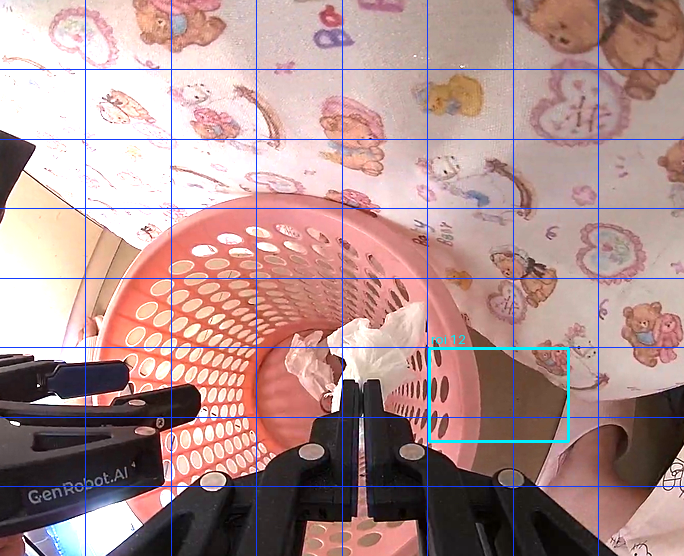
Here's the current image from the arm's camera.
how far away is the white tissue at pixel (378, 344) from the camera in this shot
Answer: 13 cm
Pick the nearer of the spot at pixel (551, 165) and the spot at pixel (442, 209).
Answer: the spot at pixel (551, 165)
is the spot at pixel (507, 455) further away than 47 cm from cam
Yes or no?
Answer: no
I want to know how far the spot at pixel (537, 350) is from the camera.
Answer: 15 cm
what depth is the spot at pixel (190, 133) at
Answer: 12 cm
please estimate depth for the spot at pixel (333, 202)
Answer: 18 cm
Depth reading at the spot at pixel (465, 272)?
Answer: 18 cm
